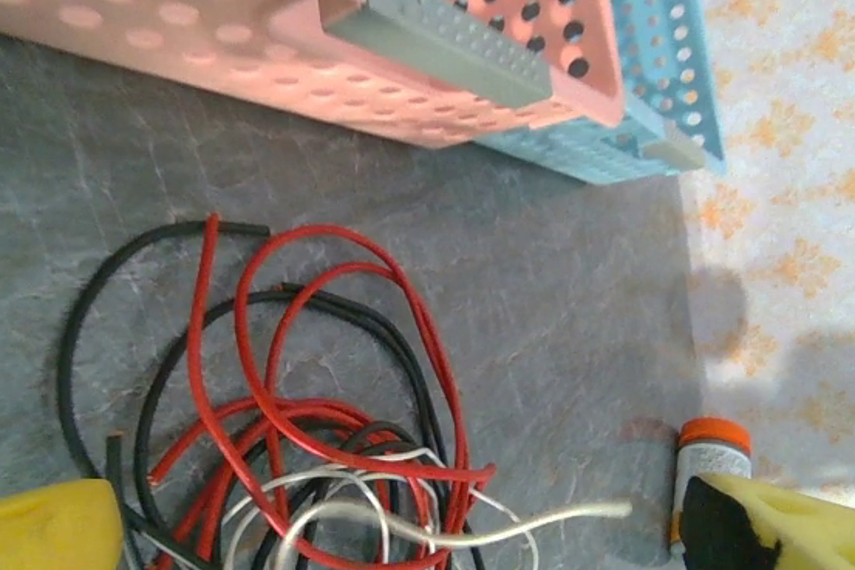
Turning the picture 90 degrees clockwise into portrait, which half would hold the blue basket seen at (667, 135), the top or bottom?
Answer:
bottom
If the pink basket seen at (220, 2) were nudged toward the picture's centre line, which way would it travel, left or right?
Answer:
right
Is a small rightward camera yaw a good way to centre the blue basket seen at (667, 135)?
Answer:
yes
